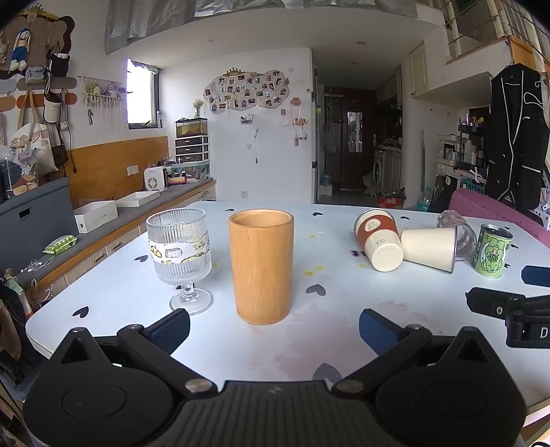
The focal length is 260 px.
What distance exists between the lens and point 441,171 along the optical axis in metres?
1.749

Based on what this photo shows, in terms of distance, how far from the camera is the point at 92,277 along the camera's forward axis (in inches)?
15.14

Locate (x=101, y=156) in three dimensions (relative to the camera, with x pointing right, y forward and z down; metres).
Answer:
(-1.449, 1.688, -0.791)

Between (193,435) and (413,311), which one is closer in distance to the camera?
(193,435)

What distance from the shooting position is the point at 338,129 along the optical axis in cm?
403.7

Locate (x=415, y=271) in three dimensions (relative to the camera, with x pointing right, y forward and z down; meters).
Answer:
(0.239, 0.390, 0.036)

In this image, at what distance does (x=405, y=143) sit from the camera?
90.48 inches

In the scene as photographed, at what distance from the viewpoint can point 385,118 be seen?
373.7 centimetres

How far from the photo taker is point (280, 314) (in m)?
0.294

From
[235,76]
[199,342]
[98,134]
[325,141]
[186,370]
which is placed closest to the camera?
[186,370]

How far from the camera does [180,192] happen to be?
2.082 m

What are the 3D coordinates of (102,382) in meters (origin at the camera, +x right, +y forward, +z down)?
(-0.047, 0.052, 0.036)

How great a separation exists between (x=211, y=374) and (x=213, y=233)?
379 millimetres

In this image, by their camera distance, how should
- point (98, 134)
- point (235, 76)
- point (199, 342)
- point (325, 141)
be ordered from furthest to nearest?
point (325, 141), point (235, 76), point (98, 134), point (199, 342)

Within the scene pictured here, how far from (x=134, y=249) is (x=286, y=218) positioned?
0.377 metres

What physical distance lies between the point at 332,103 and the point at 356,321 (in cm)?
453.0

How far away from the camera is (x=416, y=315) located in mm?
290

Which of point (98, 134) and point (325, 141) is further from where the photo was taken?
point (325, 141)

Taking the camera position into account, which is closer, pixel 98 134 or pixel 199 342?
pixel 199 342

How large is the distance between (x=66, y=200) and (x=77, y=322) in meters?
1.292

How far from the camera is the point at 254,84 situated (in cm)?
224.7

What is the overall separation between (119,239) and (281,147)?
1.803 metres

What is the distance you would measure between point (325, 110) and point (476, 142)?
3118mm
